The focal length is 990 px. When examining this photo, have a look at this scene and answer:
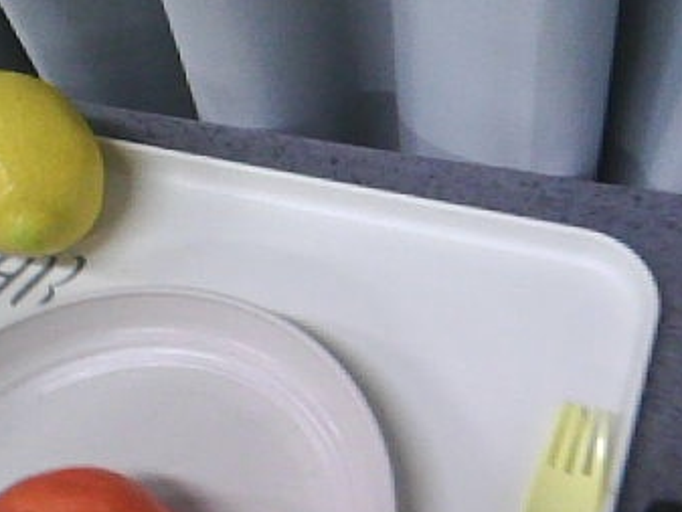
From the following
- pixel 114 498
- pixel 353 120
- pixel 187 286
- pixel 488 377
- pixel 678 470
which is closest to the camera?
pixel 114 498

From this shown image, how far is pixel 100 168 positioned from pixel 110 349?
7.2 centimetres

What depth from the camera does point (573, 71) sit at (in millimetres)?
373

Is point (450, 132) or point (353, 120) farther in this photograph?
point (353, 120)

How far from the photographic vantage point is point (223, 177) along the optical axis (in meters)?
0.430

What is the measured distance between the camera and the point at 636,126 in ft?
1.344

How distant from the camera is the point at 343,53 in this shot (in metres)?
0.438

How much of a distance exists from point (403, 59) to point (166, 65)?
5.14 inches

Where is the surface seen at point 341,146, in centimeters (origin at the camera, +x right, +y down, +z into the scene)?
(0.0, -4.8, 44.4)

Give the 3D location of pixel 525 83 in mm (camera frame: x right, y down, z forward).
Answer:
(70, -65, 382)

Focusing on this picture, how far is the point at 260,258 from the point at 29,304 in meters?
0.095

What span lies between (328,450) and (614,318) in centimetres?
12.0

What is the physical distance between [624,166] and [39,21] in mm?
266

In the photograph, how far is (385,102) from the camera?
446 mm

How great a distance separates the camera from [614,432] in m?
0.343

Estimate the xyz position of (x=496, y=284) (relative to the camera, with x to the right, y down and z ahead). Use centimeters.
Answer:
(6.2, 1.1, 39.2)

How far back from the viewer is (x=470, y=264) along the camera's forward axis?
15.69 inches

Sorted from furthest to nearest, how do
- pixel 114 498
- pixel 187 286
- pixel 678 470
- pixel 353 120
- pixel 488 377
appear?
pixel 353 120 → pixel 187 286 → pixel 488 377 → pixel 678 470 → pixel 114 498

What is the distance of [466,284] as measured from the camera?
393mm

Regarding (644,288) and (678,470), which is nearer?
(678,470)

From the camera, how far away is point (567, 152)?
411 millimetres

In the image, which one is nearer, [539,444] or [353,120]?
[539,444]

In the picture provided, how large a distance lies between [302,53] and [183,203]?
0.081 metres
